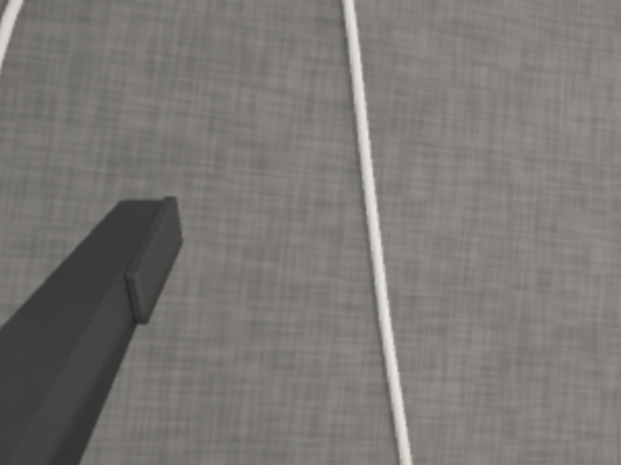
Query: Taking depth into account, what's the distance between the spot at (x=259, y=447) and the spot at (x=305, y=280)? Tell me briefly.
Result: Estimated: 2.4 in.
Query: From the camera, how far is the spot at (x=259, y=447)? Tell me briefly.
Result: 11.9 in or so.
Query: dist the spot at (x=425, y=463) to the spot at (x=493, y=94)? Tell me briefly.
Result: Around 5.9 in, point to point.
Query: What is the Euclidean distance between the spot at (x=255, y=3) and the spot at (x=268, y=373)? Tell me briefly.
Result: Just about 5.5 in.
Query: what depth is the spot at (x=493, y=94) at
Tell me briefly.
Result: About 12.6 in.
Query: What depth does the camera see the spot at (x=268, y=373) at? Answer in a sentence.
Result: I'd say 11.9 in.
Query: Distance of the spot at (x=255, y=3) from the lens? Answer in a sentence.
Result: It's roughly 11.8 in from the lens.
